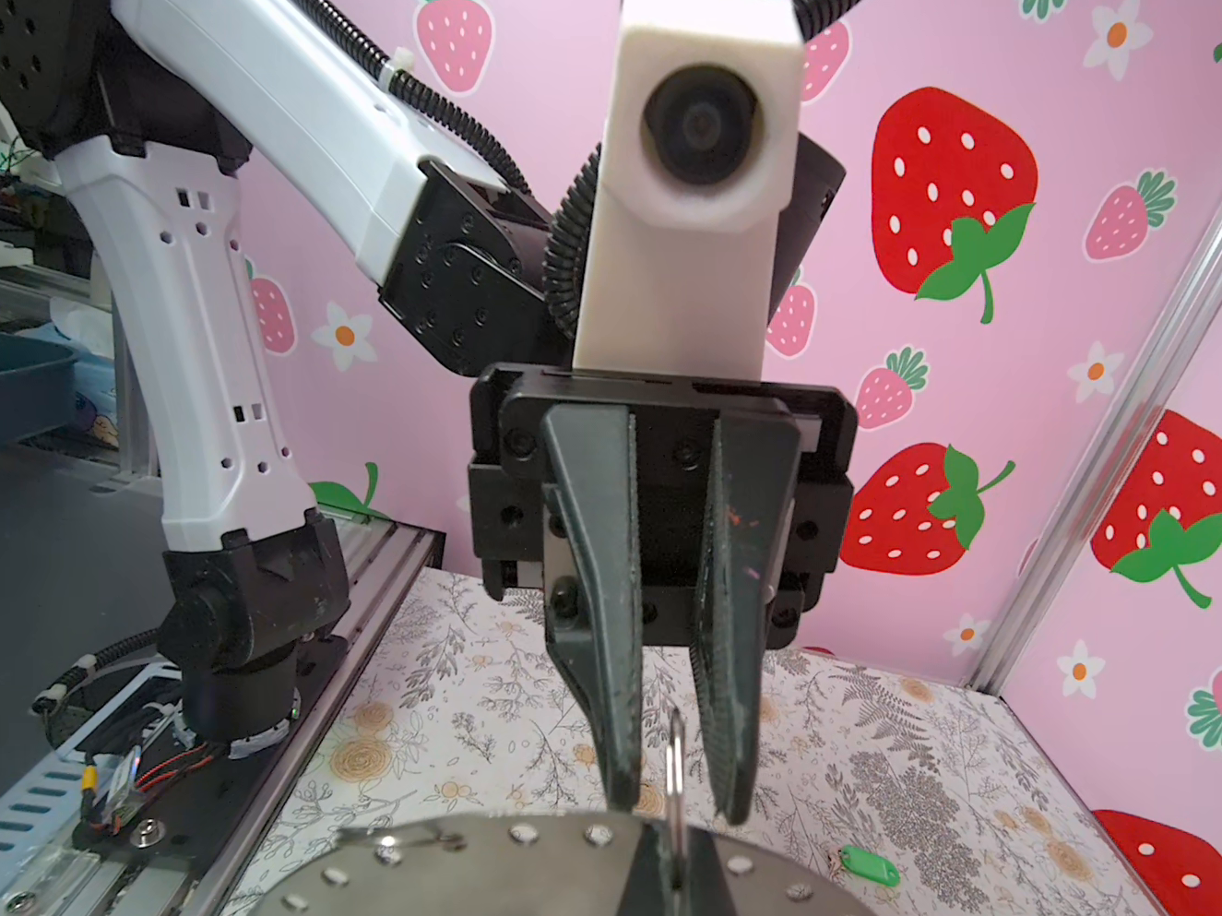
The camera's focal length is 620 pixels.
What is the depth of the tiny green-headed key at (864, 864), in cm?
48.8
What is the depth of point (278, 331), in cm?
63.3
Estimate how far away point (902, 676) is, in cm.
76.3
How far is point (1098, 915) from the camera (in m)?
0.517
